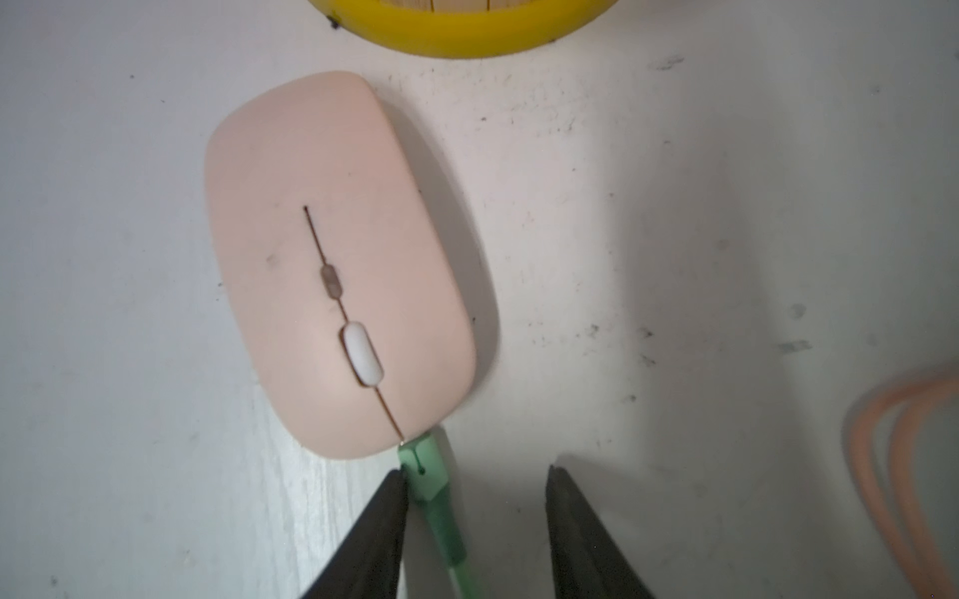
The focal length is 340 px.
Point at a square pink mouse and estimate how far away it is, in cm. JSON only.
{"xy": [341, 283], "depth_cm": 8.4}
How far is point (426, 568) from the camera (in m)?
0.09
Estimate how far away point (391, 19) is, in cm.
10.4
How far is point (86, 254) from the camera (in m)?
0.11
